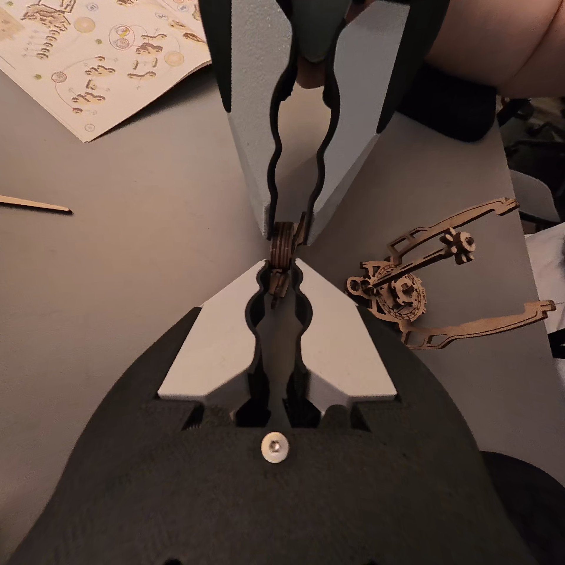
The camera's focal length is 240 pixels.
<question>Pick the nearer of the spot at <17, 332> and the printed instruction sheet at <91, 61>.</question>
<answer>The spot at <17, 332></answer>
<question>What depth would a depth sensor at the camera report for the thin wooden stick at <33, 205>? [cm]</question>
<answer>14.2 cm</answer>
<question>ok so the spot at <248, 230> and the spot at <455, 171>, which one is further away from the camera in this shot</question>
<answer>The spot at <455, 171></answer>
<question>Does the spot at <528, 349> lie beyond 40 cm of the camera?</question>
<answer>No</answer>
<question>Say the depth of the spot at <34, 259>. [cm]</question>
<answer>13.6 cm</answer>
